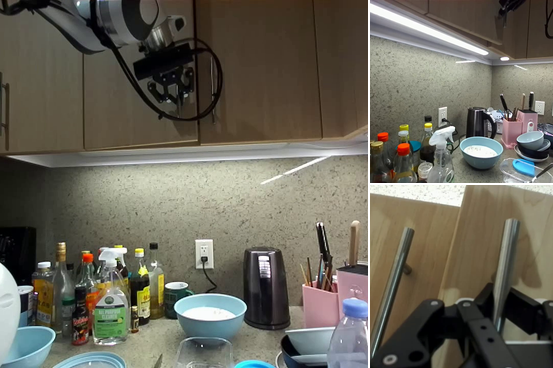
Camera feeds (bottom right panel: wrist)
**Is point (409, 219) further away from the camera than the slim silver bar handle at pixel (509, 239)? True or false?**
true

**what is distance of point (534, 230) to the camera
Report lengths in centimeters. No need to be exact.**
roughly 20 cm

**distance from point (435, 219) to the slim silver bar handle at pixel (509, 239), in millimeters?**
roughly 129 mm

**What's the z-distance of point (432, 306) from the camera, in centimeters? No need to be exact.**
roughly 12 cm

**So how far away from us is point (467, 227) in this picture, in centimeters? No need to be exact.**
roughly 19 cm

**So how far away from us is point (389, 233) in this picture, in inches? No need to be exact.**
roughly 10 in

